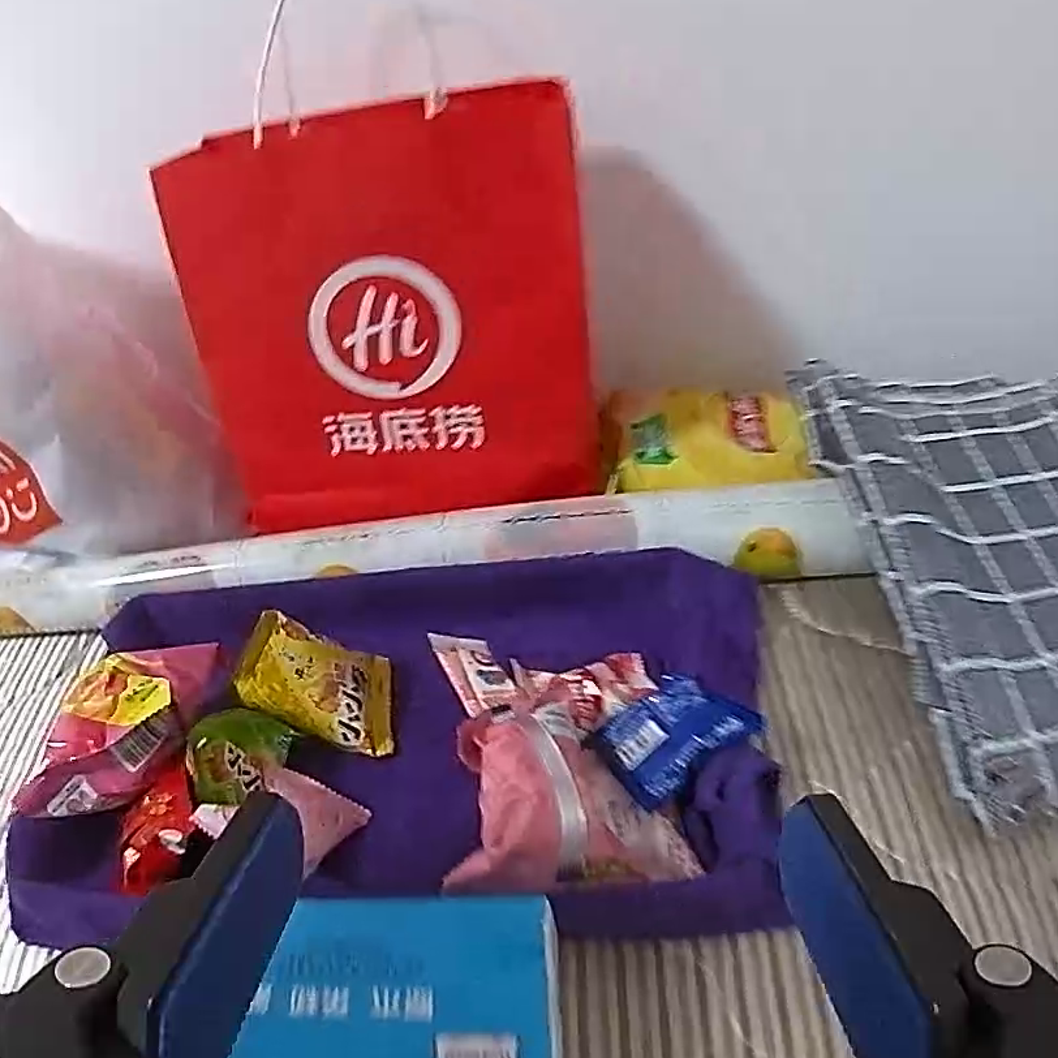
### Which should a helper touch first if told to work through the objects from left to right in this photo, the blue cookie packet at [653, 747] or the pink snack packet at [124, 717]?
the pink snack packet

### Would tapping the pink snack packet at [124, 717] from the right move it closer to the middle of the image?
no

